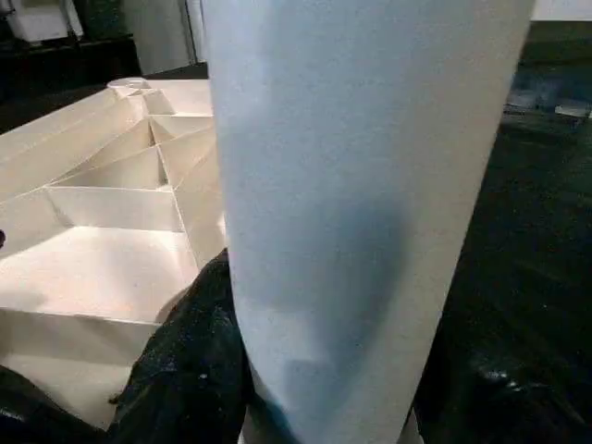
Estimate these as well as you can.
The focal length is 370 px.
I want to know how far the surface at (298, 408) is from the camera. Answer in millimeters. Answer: 71
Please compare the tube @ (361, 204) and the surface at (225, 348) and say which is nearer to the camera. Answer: tube @ (361, 204)
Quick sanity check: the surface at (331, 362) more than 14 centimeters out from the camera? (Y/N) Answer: N
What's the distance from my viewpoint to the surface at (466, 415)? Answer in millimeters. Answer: 67
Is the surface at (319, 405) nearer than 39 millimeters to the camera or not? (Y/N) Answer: N
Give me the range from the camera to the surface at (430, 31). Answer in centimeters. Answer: 3.8
